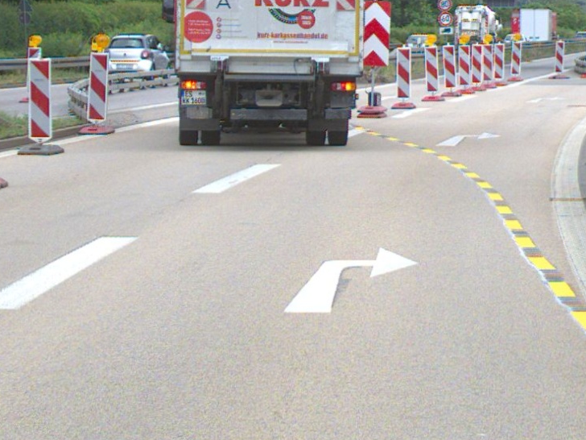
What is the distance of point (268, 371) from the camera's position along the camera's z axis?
1336 cm

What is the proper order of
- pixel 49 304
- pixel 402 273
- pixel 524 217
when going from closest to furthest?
pixel 49 304, pixel 402 273, pixel 524 217

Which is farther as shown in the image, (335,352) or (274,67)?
(274,67)

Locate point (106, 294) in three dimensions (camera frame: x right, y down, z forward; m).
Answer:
(-1.16, 0.46, 17.24)

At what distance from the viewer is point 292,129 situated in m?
38.1

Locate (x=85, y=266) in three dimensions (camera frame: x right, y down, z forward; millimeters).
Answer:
(-1434, 318, 19213)

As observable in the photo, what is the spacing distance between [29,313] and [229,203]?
1017 cm

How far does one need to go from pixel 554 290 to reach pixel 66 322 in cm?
357

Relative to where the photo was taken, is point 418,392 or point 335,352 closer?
point 418,392

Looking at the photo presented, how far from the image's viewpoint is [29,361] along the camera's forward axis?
45.0 feet

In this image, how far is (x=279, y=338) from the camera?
14732 millimetres

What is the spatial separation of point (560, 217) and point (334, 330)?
31.4ft

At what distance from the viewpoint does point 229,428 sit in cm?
1140

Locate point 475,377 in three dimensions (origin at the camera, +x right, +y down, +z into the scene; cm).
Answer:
(87, 75, 1319)

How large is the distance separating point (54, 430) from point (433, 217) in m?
13.4

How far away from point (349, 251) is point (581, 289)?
3.44 metres

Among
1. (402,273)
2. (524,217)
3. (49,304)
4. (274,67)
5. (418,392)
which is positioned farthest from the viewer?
(274,67)

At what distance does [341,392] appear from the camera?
41.5 ft

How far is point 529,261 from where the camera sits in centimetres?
2000

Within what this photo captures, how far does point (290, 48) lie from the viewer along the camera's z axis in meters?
36.6

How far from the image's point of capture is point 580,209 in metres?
25.8

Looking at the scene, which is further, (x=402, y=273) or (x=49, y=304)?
(x=402, y=273)

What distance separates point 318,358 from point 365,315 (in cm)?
223
